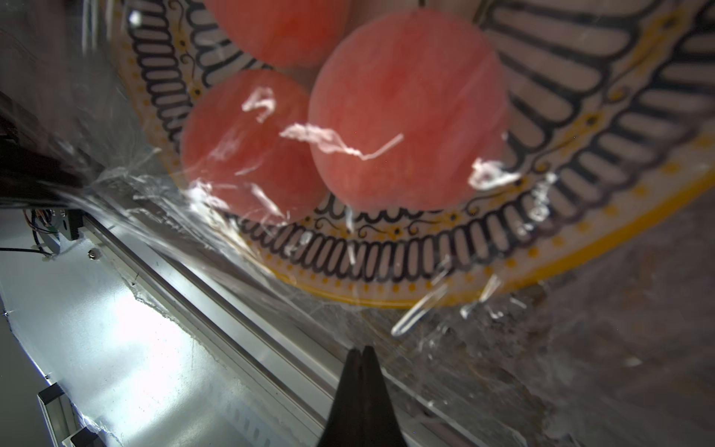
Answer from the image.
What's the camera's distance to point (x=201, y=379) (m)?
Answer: 0.229 m.
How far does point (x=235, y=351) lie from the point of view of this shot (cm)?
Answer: 19.9 cm, roughly.
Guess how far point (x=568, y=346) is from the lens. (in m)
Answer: Around 0.095 m.
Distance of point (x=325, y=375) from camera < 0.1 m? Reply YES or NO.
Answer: NO.
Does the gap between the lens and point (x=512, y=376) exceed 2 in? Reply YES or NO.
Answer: YES.
